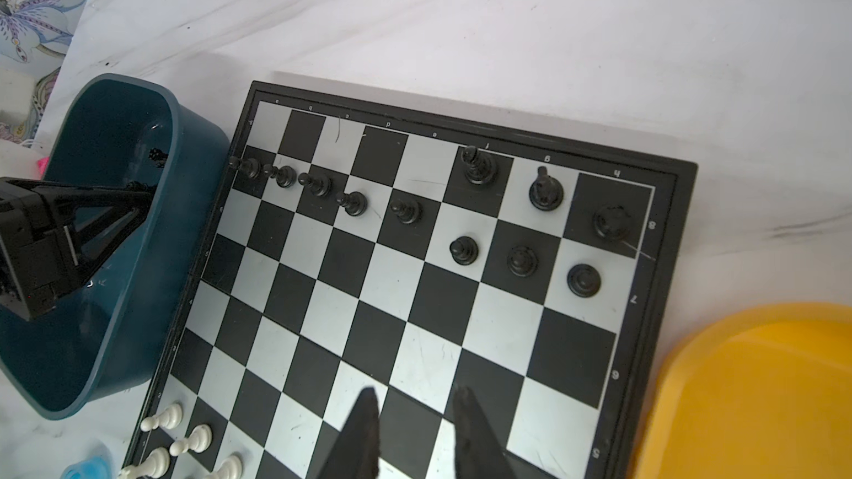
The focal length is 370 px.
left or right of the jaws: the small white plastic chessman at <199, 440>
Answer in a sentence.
In this image, the small white plastic chessman at <199, 440> sits on the gripper's left.

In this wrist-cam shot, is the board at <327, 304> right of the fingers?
No

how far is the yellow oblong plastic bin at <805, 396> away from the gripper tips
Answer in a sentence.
The gap between the jaw tips and the yellow oblong plastic bin at <805, 396> is about 19.2 cm.

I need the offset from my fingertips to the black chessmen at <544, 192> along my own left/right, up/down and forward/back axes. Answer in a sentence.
The gripper-frame move from the fingertips to the black chessmen at <544, 192> is 7.0 cm to the right, 0.5 cm up and 10.7 cm forward.

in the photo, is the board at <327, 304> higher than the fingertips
Yes.

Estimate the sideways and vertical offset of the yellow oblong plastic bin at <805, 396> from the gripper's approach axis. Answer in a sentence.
Aligning the claw with the yellow oblong plastic bin at <805, 396> in the gripper's own frame takes 17.6 cm to the right and 6.1 cm down.

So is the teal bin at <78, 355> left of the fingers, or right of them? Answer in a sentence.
The teal bin at <78, 355> lies to the gripper's left.

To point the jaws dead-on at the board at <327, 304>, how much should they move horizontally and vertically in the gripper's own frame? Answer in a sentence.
The in-plane displacement from the gripper axis to the board at <327, 304> amounts to 5.3 cm to the left and 8.4 cm down.

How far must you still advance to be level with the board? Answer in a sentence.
For the fingertips to be even with the board, the arm must advance 12.9 cm.

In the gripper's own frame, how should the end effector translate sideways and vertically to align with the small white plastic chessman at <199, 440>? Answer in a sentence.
In the gripper's own frame, pointing the fingers straight at the small white plastic chessman at <199, 440> calls for a shift of 14.6 cm to the left and 17.2 cm down.

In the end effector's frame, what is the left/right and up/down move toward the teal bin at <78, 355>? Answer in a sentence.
The sideways and vertical offset from the gripper's axis to the teal bin at <78, 355> is 30.2 cm to the left and 18.8 cm down.

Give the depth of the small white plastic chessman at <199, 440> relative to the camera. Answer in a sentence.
The picture puts the small white plastic chessman at <199, 440> at a depth of 25.8 cm.

